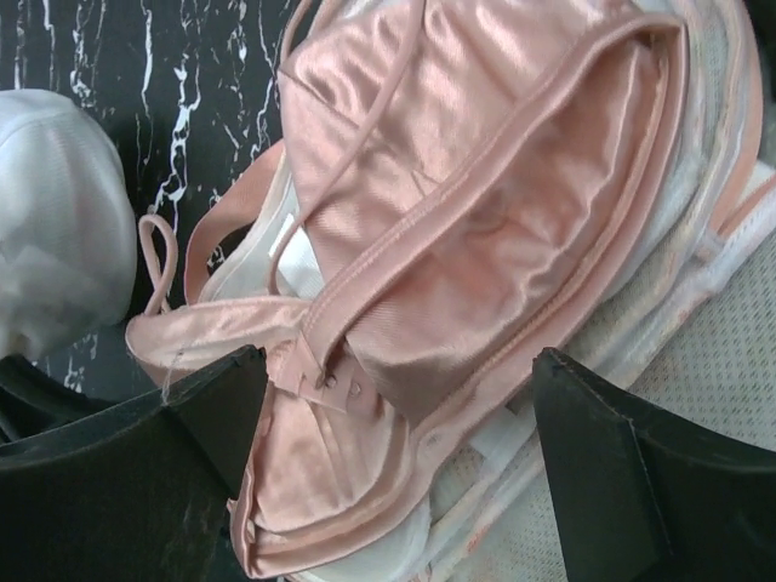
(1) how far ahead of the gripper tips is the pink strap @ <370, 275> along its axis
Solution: approximately 3.5 cm
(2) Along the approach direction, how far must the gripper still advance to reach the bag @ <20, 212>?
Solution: approximately 13.1 cm
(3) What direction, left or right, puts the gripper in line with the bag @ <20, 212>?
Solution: left
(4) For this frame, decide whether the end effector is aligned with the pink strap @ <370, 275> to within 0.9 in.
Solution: yep
